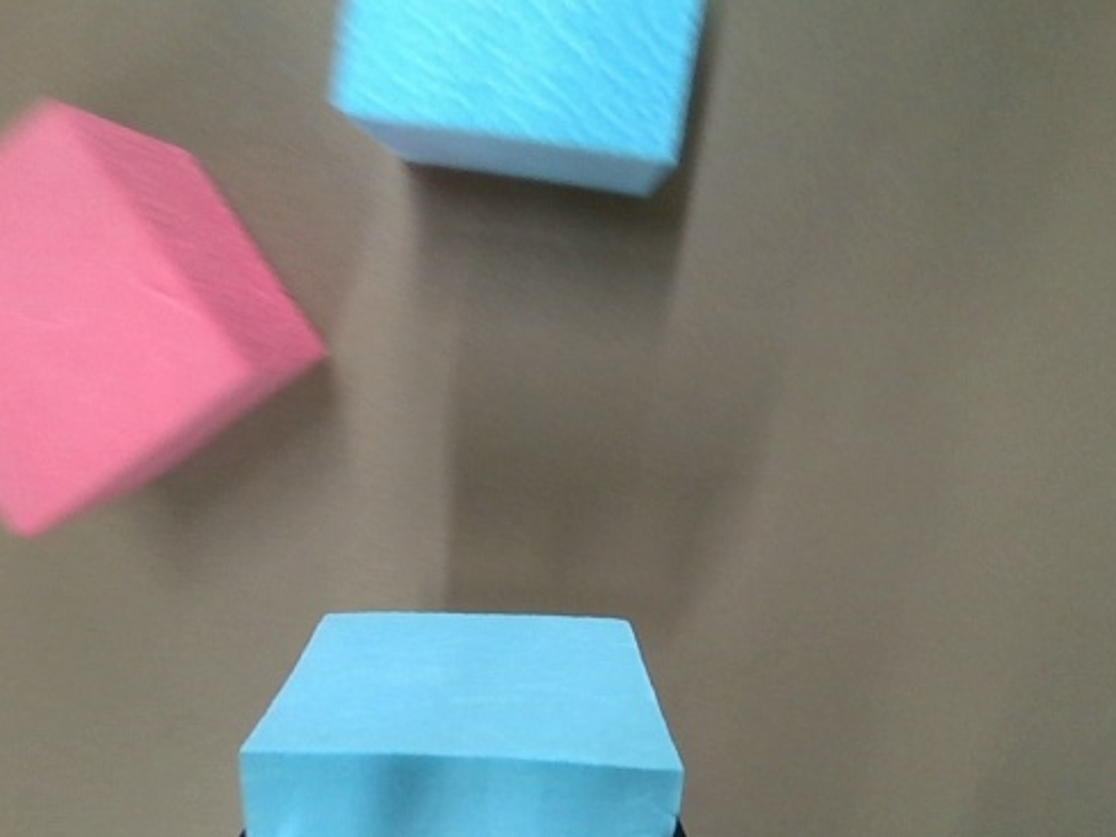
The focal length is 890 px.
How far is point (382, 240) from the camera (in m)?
0.21
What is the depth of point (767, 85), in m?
0.20
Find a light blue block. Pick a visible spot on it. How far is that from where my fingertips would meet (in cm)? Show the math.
Where the fingertips would meet: pixel (470, 810), depth ≈ 16.4 cm
Light blue block: pixel (464, 781), depth ≈ 11.3 cm
Forward = object depth - fingertip depth = 11.3 - 16.4 = -5.1 cm
Right of the fingertips ≈ 0.3 cm
Down from the fingertips ≈ -2.2 cm
Straight-line distance = sqrt(forward^2 + right^2 + down^2) = sqrt((-5.1)^2 + 0.3^2 + (-2.2)^2) = 5.6 cm
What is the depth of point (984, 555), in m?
0.22
